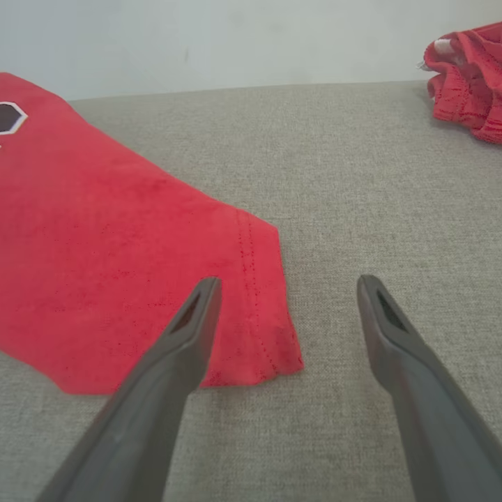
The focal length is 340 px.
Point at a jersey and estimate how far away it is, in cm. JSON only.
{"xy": [28, 264], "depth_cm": 15.0}
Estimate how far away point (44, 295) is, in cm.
14.5
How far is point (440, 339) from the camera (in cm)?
14.0
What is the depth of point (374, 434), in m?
0.119
